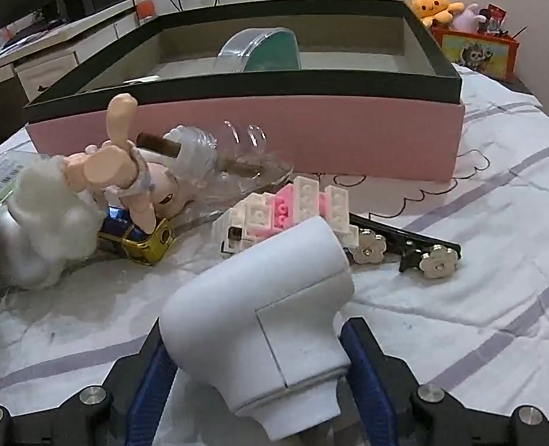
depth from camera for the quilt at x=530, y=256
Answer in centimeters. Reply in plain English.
Measured from the camera, the quilt at x=530, y=256 is 13.5 centimeters away.
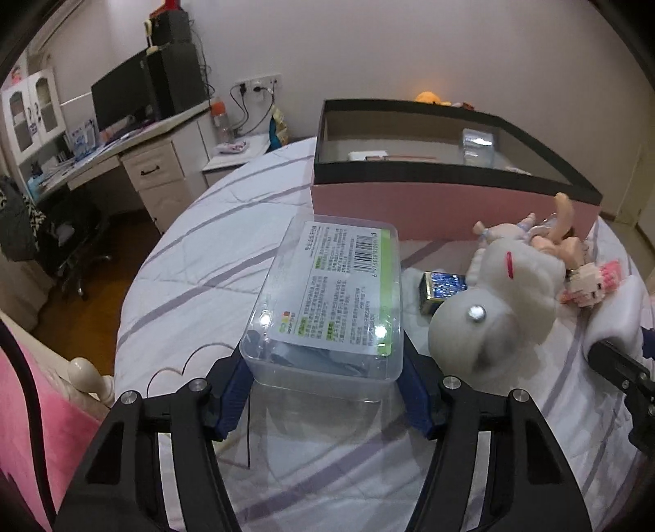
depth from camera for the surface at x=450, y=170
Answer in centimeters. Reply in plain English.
Measured from the camera, the surface at x=450, y=170 is 12.8 centimeters away.
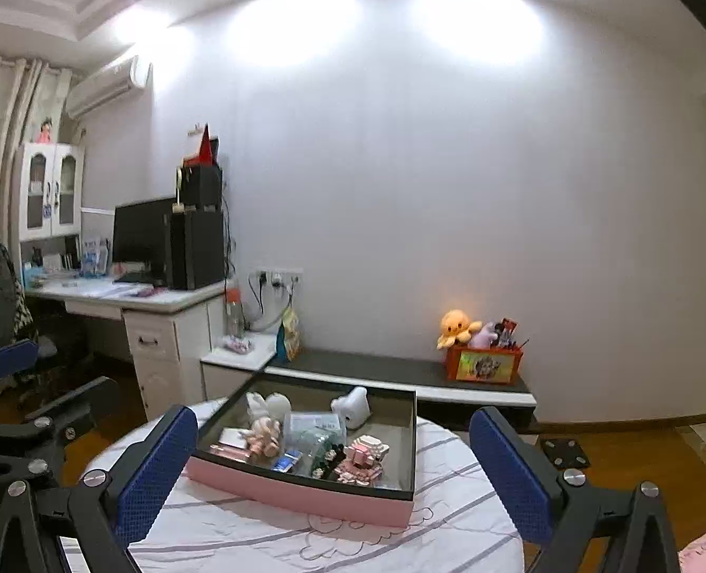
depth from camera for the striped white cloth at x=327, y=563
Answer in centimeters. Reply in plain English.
Measured from the camera, the striped white cloth at x=327, y=563 is 23.1 centimeters away.
